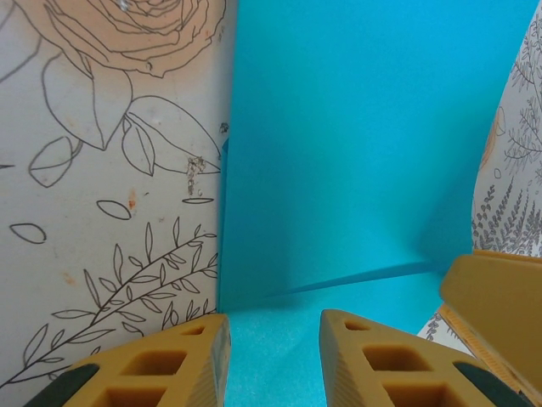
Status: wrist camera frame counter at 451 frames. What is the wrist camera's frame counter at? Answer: The frame counter is at 451 frames.
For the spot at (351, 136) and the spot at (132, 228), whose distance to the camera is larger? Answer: the spot at (351, 136)
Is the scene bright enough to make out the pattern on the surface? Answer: Yes, it's well lit and fairly clear.
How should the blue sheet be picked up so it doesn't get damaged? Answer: Grip it gently by an edge or fold so it doesn't crumple or tear.
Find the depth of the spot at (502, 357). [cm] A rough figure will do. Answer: 9 cm
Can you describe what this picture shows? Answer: A bright blue sheet that looks like folded paper lies on a white surface printed with flowers and leaves, with yellow-orange gripper fingers at the bottom edge.
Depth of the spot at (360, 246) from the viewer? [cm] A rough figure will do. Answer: 11 cm
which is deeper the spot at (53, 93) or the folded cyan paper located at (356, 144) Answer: the folded cyan paper located at (356, 144)
